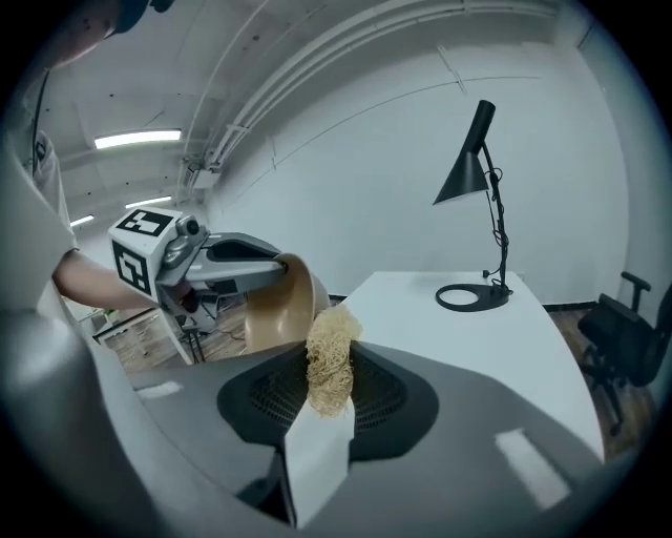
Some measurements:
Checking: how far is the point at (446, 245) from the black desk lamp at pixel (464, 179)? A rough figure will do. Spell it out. One hundred sixteen centimetres.
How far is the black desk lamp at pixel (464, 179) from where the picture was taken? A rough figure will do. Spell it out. Twenty-eight centimetres.
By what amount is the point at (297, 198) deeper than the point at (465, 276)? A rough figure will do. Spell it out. One hundred fifty-three centimetres.
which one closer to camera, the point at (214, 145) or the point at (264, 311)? The point at (264, 311).
